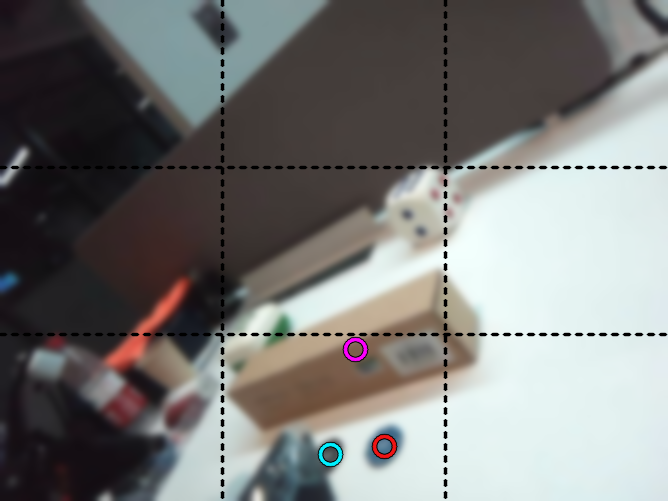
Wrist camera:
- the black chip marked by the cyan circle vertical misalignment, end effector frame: down 32 cm
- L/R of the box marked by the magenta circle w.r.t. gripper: right
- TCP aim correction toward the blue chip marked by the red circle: right 4 cm; down 28 cm
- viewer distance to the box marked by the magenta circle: 45 cm
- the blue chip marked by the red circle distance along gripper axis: 20 cm
